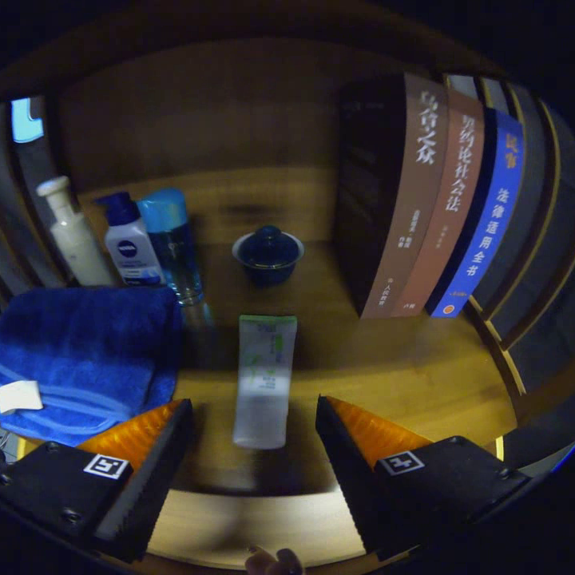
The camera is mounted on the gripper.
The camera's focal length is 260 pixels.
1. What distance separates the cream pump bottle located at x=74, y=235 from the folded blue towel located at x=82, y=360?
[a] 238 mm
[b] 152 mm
[b] 152 mm
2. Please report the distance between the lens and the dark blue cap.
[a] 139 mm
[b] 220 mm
[b] 220 mm
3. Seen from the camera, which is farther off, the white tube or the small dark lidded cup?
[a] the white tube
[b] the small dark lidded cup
[b] the small dark lidded cup
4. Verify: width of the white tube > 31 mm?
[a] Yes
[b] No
[a] Yes
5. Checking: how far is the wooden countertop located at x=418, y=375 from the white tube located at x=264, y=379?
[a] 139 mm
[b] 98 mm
[a] 139 mm
